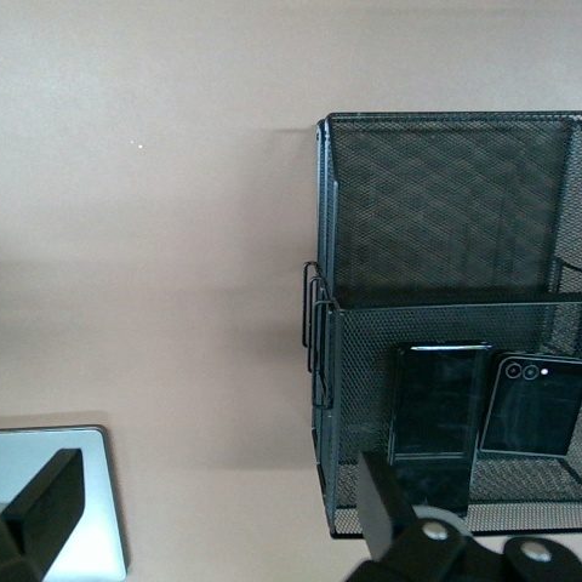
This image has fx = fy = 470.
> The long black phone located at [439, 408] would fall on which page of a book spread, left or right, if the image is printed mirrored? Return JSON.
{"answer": "left"}
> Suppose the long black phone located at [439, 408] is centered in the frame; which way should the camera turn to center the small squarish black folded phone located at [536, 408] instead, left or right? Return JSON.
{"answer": "right"}
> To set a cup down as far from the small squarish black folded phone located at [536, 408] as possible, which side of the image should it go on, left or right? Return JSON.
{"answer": "left"}
